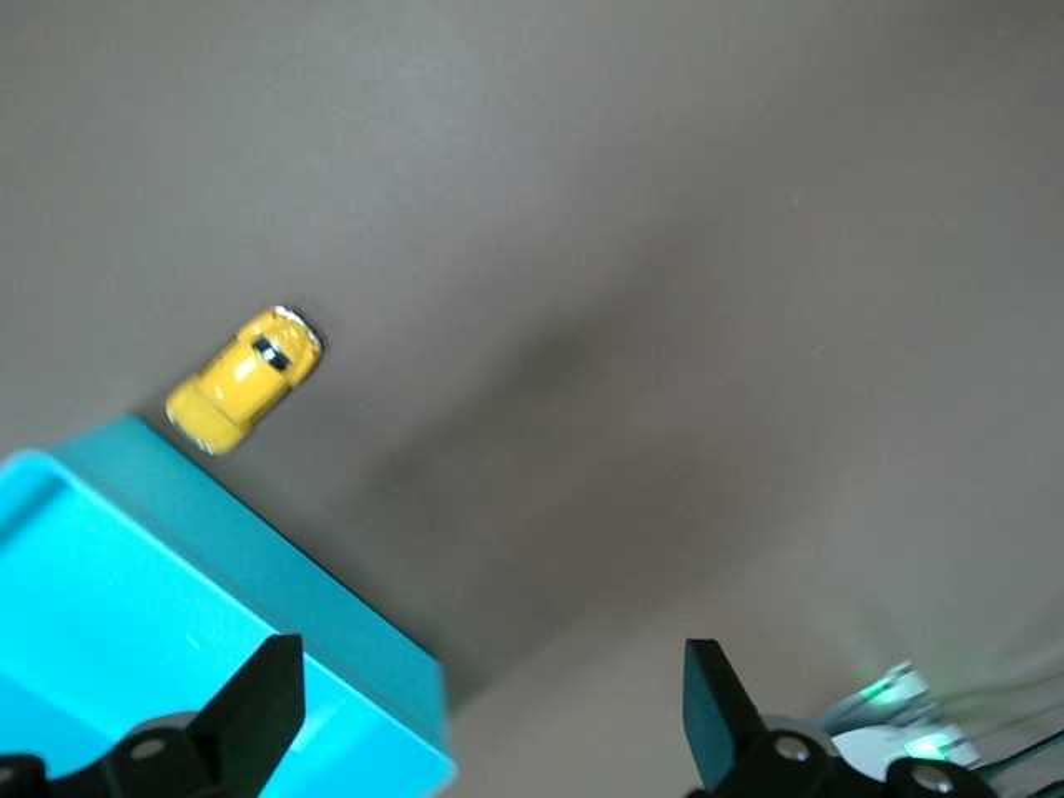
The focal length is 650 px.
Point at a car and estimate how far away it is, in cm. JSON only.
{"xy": [243, 379], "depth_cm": 39.9}
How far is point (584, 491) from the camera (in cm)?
48.2
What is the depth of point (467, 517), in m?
0.478
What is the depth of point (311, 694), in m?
0.515
